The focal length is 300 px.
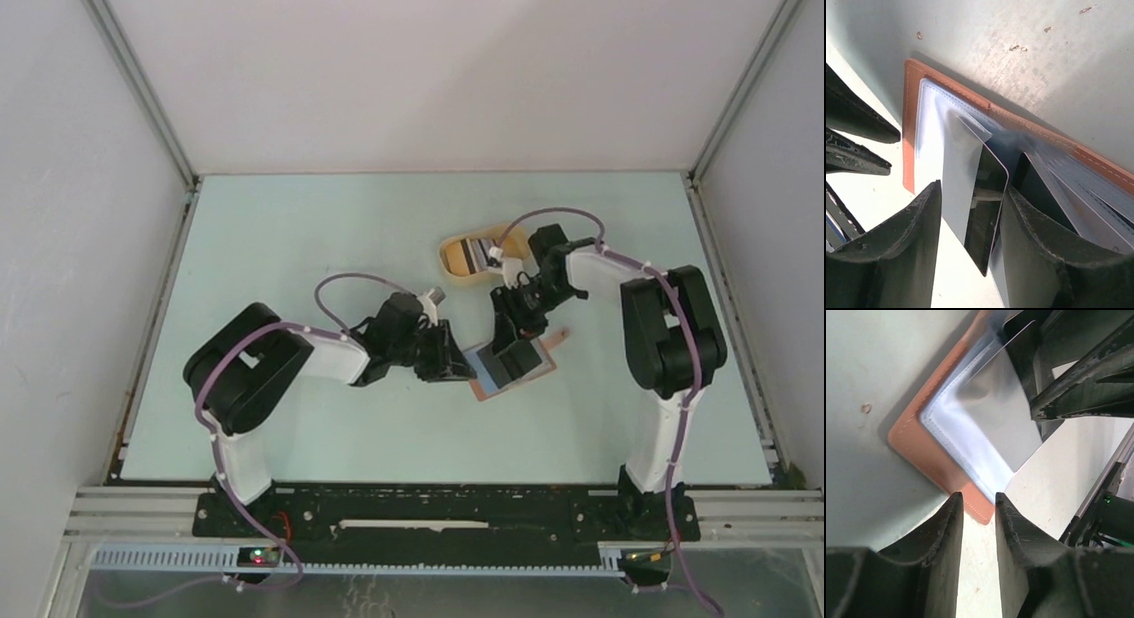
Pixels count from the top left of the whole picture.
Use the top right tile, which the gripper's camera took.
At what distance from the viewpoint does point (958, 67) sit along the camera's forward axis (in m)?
0.149

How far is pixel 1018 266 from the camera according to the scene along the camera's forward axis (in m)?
0.091

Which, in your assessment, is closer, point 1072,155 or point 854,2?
point 1072,155

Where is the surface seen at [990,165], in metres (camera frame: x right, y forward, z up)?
(0.005, 0.147, -0.006)

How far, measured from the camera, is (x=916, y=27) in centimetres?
15.3

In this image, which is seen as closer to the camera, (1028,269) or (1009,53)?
(1028,269)

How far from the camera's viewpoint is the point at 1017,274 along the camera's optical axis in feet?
0.306

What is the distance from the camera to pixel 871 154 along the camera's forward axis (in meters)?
0.168

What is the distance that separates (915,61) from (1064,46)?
0.084m

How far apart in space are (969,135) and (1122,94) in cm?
7.2

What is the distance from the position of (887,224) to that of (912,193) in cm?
14.3

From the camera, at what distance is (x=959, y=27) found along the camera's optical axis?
0.452ft

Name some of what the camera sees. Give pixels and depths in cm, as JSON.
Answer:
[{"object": "dark card", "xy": [986, 205], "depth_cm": 15.8}]

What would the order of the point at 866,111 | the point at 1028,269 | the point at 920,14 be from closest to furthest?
the point at 1028,269 → the point at 920,14 → the point at 866,111

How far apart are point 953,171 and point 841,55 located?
118 mm

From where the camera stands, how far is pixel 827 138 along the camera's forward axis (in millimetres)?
148

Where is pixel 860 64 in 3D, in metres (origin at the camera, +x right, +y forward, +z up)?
(-0.080, 0.197, 0.059)

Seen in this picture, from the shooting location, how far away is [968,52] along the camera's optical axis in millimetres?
141
